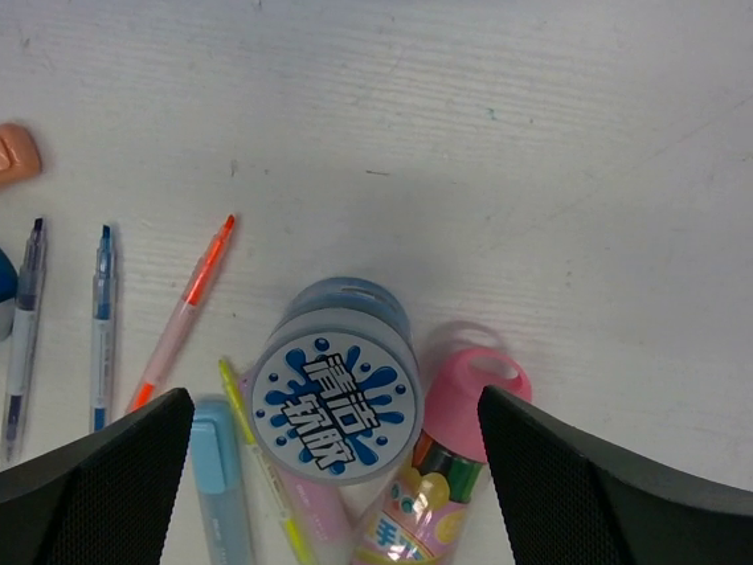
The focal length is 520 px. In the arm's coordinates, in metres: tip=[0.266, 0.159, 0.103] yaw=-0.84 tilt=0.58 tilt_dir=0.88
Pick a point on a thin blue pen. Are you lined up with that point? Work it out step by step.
Thin blue pen: at (105, 270)
Spot straight below the gripper: (344, 353)
Offset right in the picture ≈ -0.120 m
Offset up in the picture ≈ 0.013 m
Picture right, in the arm's axes = (cos(yaw), sin(yaw)) = (cos(-0.84), sin(-0.84)) = (0.667, -0.745)
Picture up, in the arm's axes = (-sin(yaw), cos(yaw)) = (0.745, 0.667)
Move = offset right * picture right + offset up * picture up = -0.120 * (0.667, -0.745) + 0.013 * (0.745, 0.667) = (-0.070, 0.098) m
New position = tip + move = (0.266, 0.159) + (-0.070, 0.098) = (0.196, 0.257) m
Length of the move = sqrt((-0.070)^2 + 0.098^2) = 0.120 m
Lined up (within 0.02 m)? 0.120 >= 0.02, so no
